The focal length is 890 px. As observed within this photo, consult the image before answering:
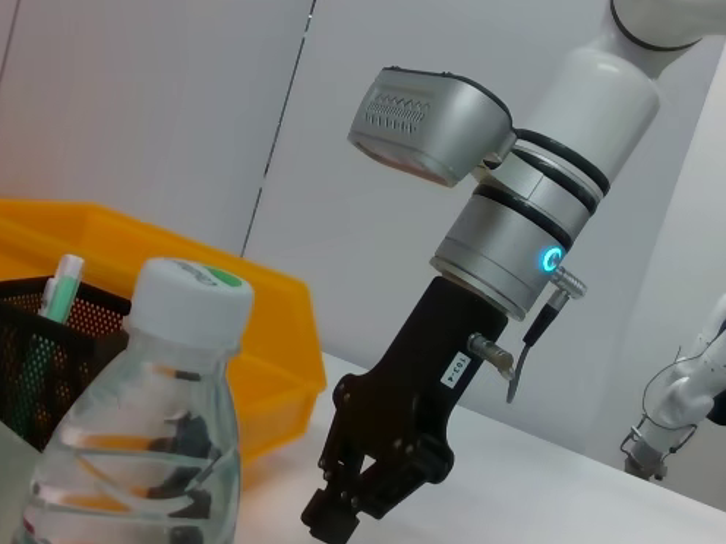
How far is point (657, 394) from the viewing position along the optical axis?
1.934 meters

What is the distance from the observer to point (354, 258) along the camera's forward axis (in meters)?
0.915

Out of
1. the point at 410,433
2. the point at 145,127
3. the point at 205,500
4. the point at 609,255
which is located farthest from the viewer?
the point at 609,255

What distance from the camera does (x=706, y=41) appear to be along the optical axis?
2.635 feet

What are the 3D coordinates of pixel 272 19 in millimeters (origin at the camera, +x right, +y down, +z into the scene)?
(-85, -240, 842)

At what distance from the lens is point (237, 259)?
1.977 ft

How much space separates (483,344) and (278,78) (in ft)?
1.691

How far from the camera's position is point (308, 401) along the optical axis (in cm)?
57.5

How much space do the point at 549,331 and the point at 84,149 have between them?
462 mm

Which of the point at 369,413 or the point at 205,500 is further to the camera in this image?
the point at 369,413

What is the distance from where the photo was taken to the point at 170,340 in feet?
0.768

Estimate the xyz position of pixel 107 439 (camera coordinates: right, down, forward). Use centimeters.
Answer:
(-6.7, 4.4, 23.5)

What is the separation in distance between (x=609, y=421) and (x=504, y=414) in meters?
1.650

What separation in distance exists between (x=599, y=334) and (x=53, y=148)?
1.696 feet

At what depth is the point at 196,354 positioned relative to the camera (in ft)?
0.779

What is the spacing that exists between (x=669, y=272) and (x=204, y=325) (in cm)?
227.8

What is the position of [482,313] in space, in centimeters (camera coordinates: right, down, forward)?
(6.1, 2.2, 45.9)

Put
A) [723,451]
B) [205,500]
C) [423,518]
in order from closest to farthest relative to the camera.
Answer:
1. [205,500]
2. [423,518]
3. [723,451]

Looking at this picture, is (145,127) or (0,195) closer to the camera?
(0,195)

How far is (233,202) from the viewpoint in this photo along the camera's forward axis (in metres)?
0.897

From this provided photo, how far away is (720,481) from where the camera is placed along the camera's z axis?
227.2 cm

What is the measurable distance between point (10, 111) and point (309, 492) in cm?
31.1

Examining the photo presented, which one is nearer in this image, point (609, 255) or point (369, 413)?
point (369, 413)
